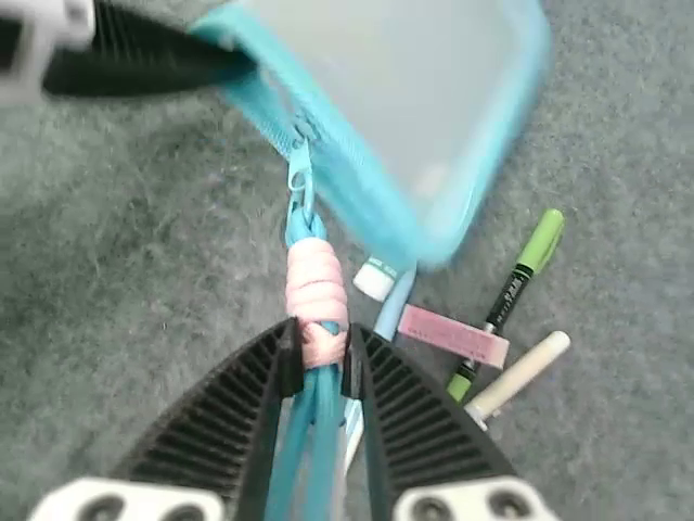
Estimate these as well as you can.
How far away from the viewer does the spot at pixel x=511, y=277 sit, in cm?
Answer: Approx. 28.9 cm.
What distance separates the spot at pixel x=537, y=339 from the camera, in cm?
Answer: Approx. 29.7 cm.
Depth reading at the spot at pixel x=618, y=119, in cm?
Answer: Approx. 32.6 cm.
distance from camera to the spot at pixel x=120, y=35, in cm?
Answer: Approx. 15.4 cm.
